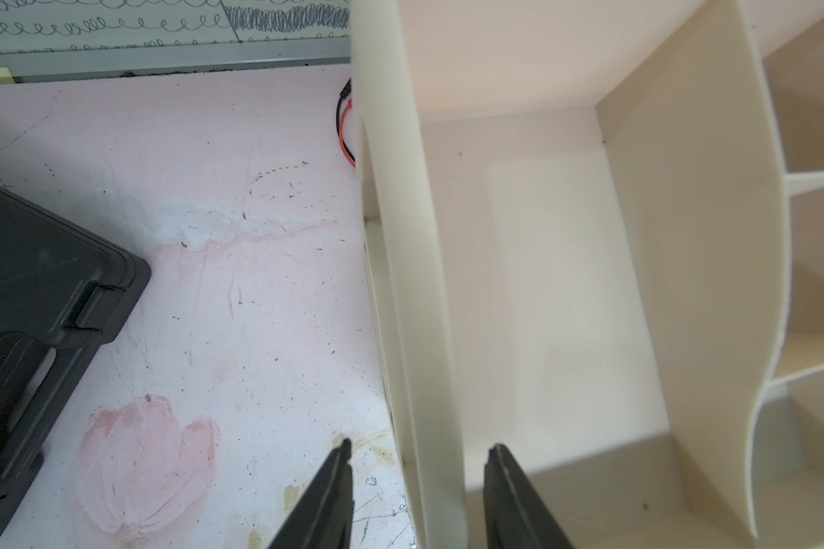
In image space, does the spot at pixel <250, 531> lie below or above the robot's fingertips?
below
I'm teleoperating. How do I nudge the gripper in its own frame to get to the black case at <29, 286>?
left: 27.0 cm, down: 3.2 cm, forward: 15.1 cm
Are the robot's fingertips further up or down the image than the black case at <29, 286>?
down
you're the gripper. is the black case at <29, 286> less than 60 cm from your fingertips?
yes
